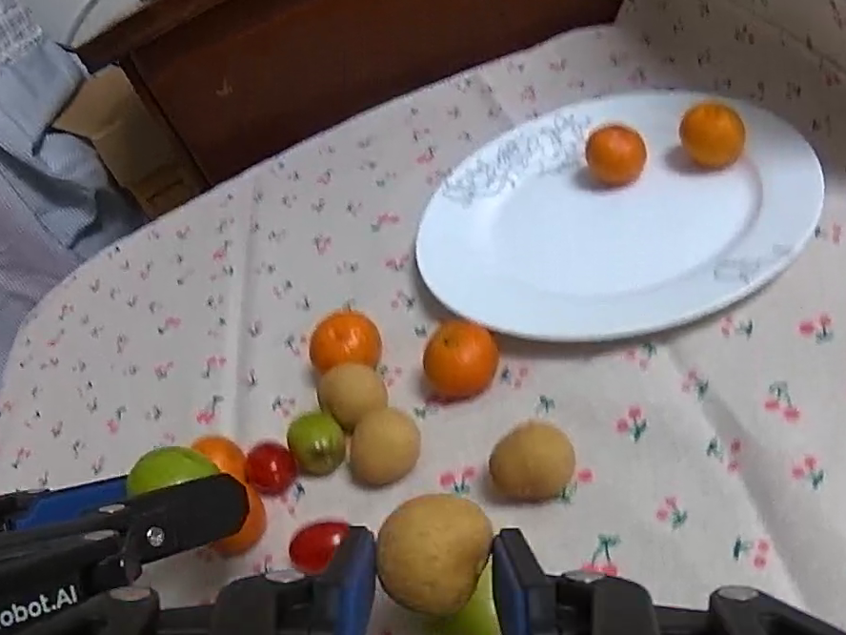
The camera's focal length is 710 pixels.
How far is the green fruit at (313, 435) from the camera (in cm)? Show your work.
Real size ≈ 2.7 cm
Opposite edges: (303, 414), (331, 472)
Size in pixels = √((331 − 303)² + (472 − 414)²) = 64 px
Distance from the camera = focal length × real size ÷ size in pixels = 710 × 2.7 ÷ 64 = 30.0 cm
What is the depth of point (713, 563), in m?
0.200
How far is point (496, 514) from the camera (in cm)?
24.6
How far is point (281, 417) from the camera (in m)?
0.328
